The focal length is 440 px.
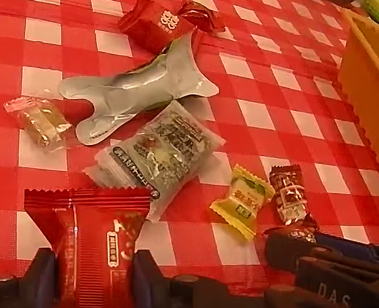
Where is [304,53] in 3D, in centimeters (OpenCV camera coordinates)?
(12.6, -10.5, 44.8)

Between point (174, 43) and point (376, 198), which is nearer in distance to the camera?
point (174, 43)

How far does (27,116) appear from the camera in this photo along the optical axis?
23.3cm

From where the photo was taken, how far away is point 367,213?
0.33 meters

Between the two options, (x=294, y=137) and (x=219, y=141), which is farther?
(x=294, y=137)

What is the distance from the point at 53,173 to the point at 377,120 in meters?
0.29

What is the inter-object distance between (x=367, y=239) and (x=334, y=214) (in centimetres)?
3.4

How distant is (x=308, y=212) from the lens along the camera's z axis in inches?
10.77

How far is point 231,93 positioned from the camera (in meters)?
0.34

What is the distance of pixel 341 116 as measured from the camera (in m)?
0.40

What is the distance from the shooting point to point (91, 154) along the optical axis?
0.815 feet

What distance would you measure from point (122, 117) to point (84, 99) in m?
0.03

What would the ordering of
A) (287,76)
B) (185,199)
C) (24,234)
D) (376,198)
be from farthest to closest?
1. (287,76)
2. (376,198)
3. (185,199)
4. (24,234)

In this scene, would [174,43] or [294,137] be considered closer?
[174,43]

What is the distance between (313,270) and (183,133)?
117 millimetres

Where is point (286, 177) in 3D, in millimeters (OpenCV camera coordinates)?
(66, 15, 289)

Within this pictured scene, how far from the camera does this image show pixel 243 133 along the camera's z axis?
32.0cm

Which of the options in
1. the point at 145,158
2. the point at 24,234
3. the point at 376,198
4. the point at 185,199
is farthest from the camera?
the point at 376,198

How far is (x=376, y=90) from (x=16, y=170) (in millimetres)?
311

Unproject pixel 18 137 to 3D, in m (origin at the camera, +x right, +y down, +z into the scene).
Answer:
(-0.096, -0.009, 0.233)

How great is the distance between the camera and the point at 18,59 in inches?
10.75

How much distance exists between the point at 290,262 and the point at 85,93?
152 millimetres

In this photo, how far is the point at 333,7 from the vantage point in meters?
0.61
